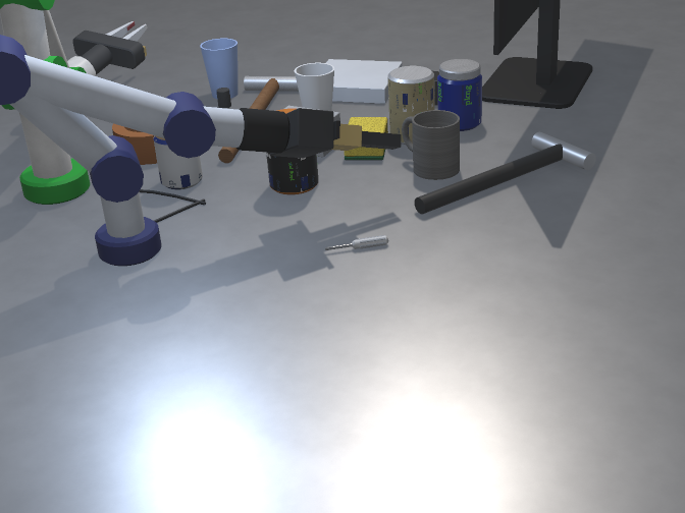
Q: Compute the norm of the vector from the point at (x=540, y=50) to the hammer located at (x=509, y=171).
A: 0.4 metres
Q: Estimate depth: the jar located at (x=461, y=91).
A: 1.6 metres
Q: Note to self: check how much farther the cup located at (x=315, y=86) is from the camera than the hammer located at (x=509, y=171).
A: 0.2 metres
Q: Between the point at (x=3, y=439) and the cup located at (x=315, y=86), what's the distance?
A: 0.9 metres
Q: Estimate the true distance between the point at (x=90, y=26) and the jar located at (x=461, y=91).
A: 1.1 metres
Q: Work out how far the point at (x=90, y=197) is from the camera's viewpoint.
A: 1.5 metres
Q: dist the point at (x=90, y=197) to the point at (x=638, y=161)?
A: 0.8 metres
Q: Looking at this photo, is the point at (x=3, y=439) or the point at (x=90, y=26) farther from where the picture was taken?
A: the point at (x=90, y=26)
